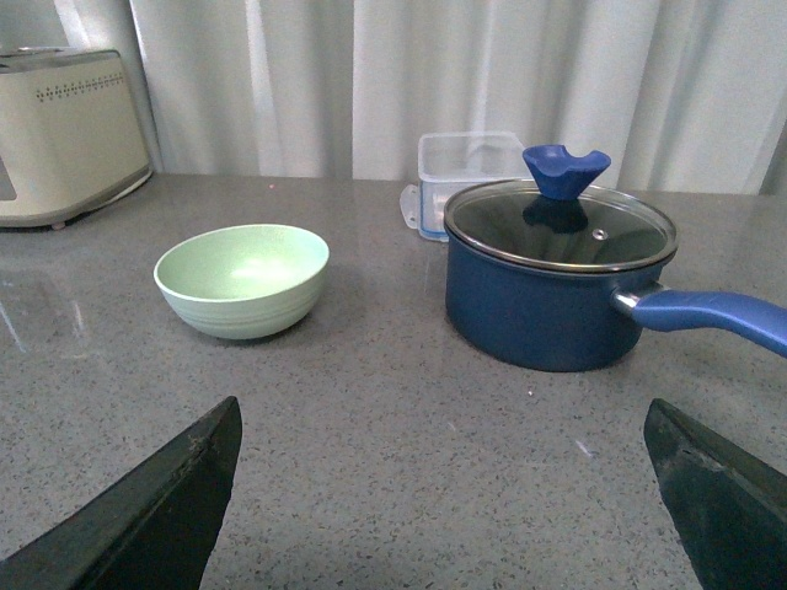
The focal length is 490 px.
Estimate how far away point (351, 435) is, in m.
0.300
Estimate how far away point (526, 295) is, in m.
0.322
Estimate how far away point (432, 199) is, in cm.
53.0
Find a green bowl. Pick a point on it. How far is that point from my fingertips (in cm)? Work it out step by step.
Where the fingertips would meet: pixel (432, 410), depth ≈ 10.0 cm
Green bowl: pixel (244, 282), depth ≈ 44.2 cm
Forward = object depth - fingertip depth = 44.2 - 10.0 = 34.2 cm
Right of the fingertips ≈ -14.3 cm
Down from the fingertips ≈ -3.9 cm
Distance = √(forward² + right² + down²) = √(34.2² + (-14.3)² + (-3.9)²) = 37.3 cm
